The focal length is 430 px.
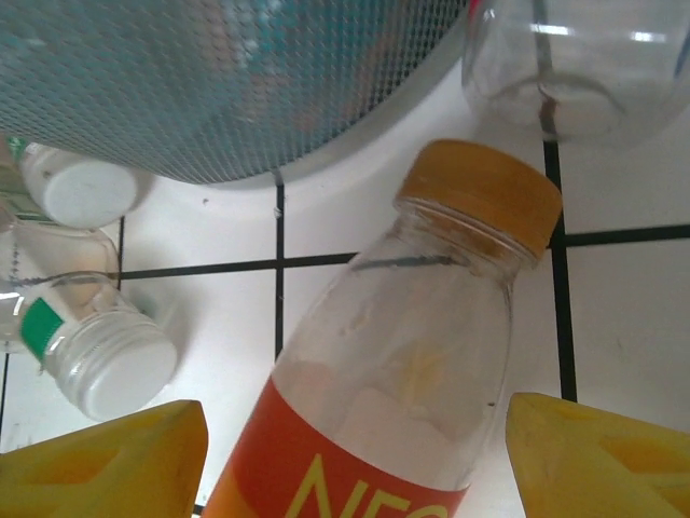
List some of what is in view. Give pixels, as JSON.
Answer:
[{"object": "orange-labelled bottle", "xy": [399, 357]}]

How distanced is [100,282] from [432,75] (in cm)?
15.8

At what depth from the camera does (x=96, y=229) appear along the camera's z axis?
209 mm

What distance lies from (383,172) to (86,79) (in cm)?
9.3

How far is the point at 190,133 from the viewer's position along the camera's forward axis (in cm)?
12.7

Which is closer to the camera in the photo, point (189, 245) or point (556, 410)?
point (556, 410)

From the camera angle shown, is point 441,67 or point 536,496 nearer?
point 536,496

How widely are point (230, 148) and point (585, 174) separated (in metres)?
0.109

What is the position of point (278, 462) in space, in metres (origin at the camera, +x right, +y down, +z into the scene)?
(-0.014, 0.043, 0.091)

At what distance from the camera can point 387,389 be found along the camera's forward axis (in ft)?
0.299

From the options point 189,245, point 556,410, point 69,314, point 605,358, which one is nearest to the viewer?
point 556,410

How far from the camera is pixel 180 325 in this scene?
0.627ft

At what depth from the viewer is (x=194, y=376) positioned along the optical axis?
0.184m

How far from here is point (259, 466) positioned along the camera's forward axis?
0.093 m

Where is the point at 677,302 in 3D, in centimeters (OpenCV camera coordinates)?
(8.7, 1.0, 11.1)

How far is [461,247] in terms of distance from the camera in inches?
3.82

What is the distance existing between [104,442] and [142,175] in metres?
0.172

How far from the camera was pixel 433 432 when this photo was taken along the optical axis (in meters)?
0.091
